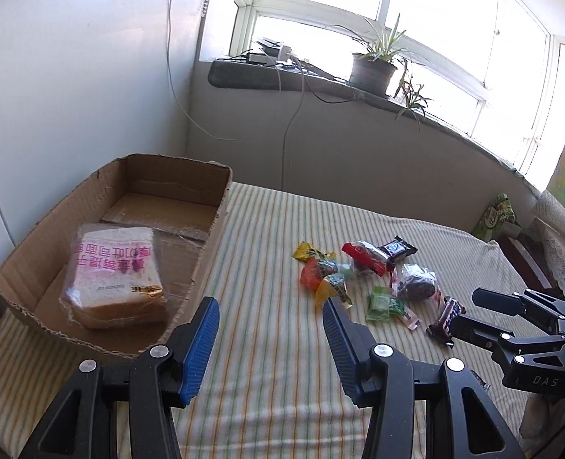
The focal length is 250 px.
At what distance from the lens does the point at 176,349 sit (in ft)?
0.24

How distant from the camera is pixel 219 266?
258 millimetres

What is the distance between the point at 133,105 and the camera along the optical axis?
349 millimetres

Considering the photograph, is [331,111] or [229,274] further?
[331,111]

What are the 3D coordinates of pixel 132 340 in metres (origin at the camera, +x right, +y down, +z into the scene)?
(-0.118, 0.088, 0.161)

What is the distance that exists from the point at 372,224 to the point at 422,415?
29.7 centimetres

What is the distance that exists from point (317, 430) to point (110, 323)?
17.4 centimetres

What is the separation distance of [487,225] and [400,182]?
49.5 centimetres

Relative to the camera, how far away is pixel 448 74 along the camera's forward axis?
44.20 inches

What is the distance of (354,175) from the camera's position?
74.6cm

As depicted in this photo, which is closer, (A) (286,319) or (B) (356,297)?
(A) (286,319)

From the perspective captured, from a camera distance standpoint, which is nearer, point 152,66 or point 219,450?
point 219,450

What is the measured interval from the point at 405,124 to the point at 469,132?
1.23 meters

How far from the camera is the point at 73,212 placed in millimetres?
205

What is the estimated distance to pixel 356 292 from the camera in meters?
0.27

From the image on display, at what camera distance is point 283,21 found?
3.405ft

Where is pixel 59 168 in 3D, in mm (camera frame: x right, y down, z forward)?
(-267, -76, 209)

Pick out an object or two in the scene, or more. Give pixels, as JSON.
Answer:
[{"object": "cardboard box", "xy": [212, 252]}]
